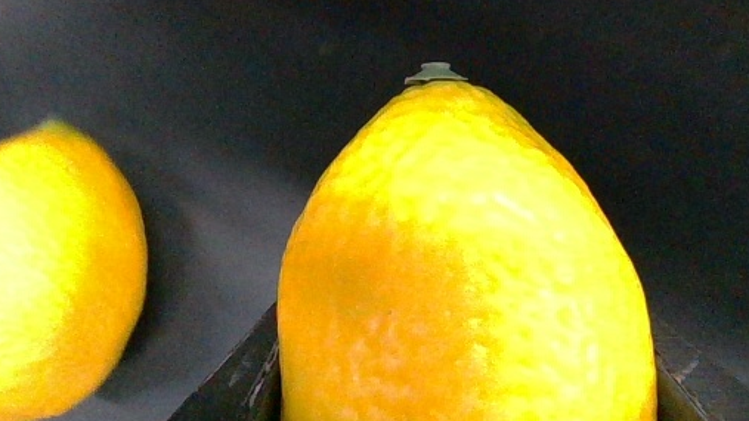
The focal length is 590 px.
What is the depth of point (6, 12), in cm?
25.7
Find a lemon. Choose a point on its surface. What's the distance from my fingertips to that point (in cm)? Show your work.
Where the fingertips would meet: pixel (449, 312), depth: about 10.0 cm
Lemon: pixel (470, 322), depth: about 6.6 cm
Ahead = object depth - fingertip depth = 6.6 - 10.0 = -3.4 cm
Right of the fingertips: about 0.0 cm
Down from the fingertips: about -0.7 cm
Distance = sqrt(ahead^2 + right^2 + down^2) = sqrt((-3.4)^2 + 0.0^2 + (-0.7)^2) = 3.5 cm
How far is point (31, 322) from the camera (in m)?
0.157
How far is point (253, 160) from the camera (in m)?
0.233
